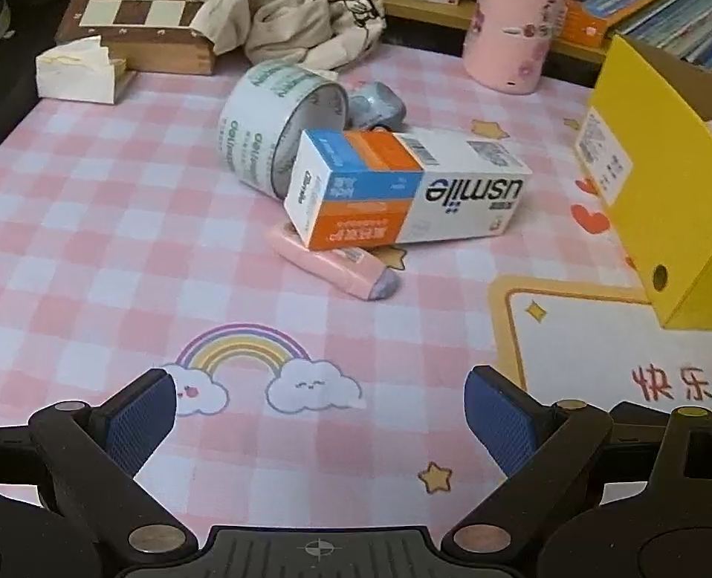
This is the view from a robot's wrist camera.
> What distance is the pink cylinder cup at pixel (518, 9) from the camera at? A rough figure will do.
47 cm
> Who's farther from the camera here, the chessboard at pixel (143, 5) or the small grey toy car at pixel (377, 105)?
the chessboard
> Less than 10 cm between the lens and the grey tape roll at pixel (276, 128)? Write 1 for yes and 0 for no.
0
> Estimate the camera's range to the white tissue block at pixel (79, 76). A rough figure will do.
40 cm
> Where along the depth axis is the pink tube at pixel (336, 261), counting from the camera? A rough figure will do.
31 cm
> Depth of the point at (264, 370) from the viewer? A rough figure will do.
27 cm
